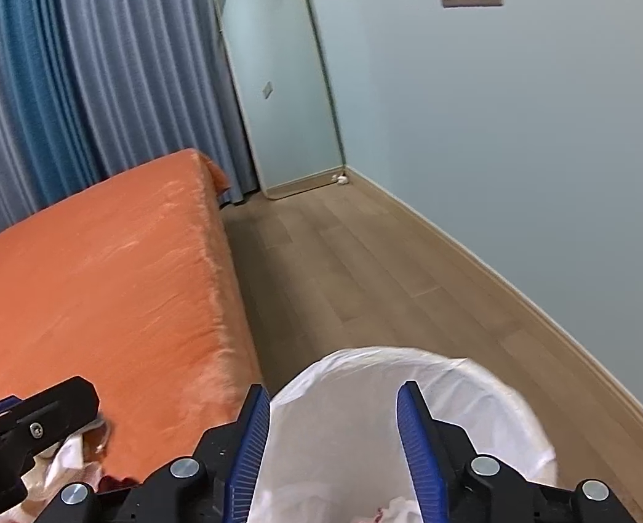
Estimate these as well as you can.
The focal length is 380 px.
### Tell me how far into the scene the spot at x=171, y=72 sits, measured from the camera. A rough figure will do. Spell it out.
Sixty-seven inches.

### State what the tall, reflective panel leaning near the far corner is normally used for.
It is a mirror, normally used for looking at one's reflection.

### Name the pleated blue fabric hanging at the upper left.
Curtains

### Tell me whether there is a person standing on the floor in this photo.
No, nobody is standing on the floor.

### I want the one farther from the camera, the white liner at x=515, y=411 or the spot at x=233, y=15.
The spot at x=233, y=15.

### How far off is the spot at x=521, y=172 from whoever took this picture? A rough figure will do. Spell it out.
Thirty-five inches.

